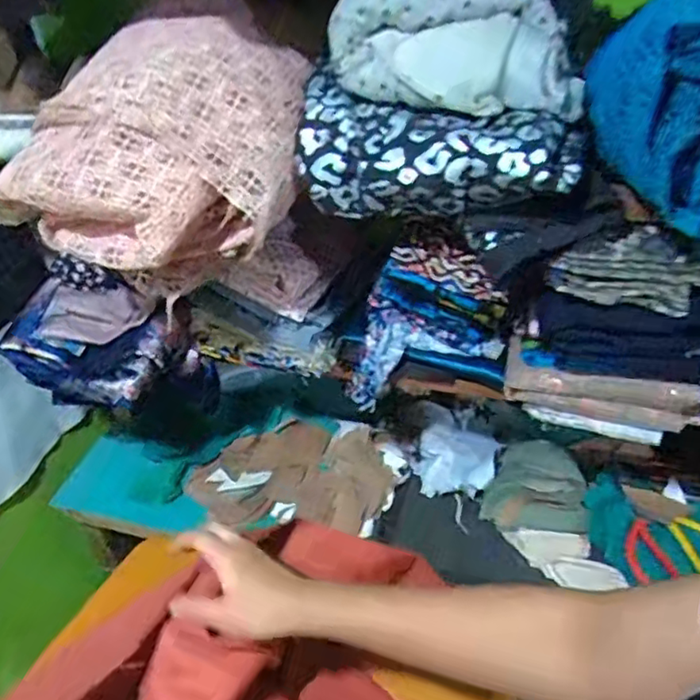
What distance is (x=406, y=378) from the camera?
2.534 feet

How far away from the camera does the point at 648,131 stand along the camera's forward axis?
501 mm

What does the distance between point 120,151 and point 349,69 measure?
8.67 inches

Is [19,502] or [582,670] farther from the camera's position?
[19,502]

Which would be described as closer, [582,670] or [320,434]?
[582,670]

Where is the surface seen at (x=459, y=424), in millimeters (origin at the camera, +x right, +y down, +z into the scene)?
(180, 123, 1036)

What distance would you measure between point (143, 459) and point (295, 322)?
1.307ft

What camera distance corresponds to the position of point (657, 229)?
0.58 metres

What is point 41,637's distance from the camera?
1079 millimetres

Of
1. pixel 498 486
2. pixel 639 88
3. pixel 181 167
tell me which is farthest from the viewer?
pixel 498 486

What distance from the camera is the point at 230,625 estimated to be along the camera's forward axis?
0.48 metres

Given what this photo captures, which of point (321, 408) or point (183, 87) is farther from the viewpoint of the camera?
point (321, 408)

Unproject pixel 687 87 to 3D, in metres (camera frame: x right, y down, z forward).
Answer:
(0.250, -0.194, 0.464)

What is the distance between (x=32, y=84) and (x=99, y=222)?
36.5cm

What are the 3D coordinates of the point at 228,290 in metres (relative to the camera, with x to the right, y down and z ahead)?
(-0.151, -0.074, 0.784)

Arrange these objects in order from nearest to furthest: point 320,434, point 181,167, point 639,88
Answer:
point 639,88, point 181,167, point 320,434

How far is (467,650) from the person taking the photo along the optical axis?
0.43 metres

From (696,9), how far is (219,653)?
604 millimetres

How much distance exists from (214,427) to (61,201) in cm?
57.4

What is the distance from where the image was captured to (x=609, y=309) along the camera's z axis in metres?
0.60

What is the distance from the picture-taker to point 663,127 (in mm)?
480

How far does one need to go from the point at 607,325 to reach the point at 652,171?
162 millimetres

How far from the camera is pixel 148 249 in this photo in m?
0.55
